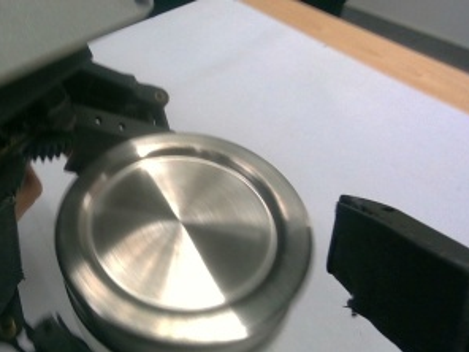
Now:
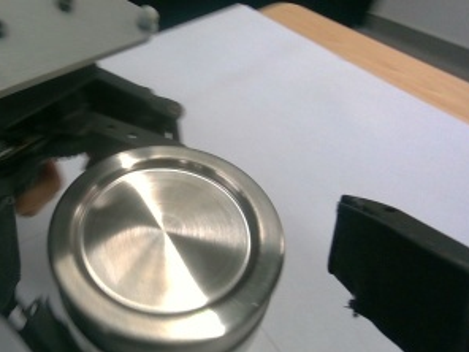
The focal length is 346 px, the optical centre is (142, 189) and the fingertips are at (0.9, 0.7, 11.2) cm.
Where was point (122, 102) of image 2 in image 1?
[105, 92]
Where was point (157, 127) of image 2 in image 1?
[144, 117]
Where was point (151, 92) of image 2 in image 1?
[135, 80]
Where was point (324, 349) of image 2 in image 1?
out of view
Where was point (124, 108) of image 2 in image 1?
[107, 99]
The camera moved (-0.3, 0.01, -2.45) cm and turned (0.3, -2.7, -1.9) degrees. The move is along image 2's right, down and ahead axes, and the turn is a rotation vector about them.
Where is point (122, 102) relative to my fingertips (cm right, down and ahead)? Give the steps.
Match in image 1: (105, 92)
Lens distortion: small
Corrected for the turn = (105, 92) rotated by (-0.3, 2.7, 1.9) degrees = (125, 93)
Shift in y = 93 - 102 = -9 px, too small to triangulate
Estimated depth ≈ 15.7 cm
Right of the camera = (x - centre x) * depth / focal length = (122 - 142) * 15.7 / 346 = -0.9 cm
Down from the camera = (y - centre y) * depth / focal length = (102 - 189) * 15.7 / 346 = -3.9 cm
From the fingertips = (right, down, depth) - fingertips = (-0.9, -3.9, 15.7) - (0.9, 0.7, 11.2) = (-1.8, -4.6, 4.5) cm
If I closed now, would that point be between the fingertips? no
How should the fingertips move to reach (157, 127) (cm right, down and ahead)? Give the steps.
Match in image 1: (144, 117)
Lens distortion: small
Corrected for the turn = (144, 117) rotated by (-0.3, 2.7, 1.9) degrees = (163, 119)
Shift in y = 119 - 127 = -8 px, too small to triangulate
Estimated depth ≈ 16.5 cm
Right of the camera = (x - centre x) * depth / focal length = (157 - 142) * 16.5 / 346 = 0.7 cm
Down from the camera = (y - centre y) * depth / focal length = (127 - 189) * 16.5 / 346 = -3.0 cm
From the fingertips = (right, down, depth) - fingertips = (0.7, -3.0, 16.5) - (0.9, 0.7, 11.2) = (-0.2, -3.7, 5.3) cm
If I closed now, would that point be between the fingertips? no
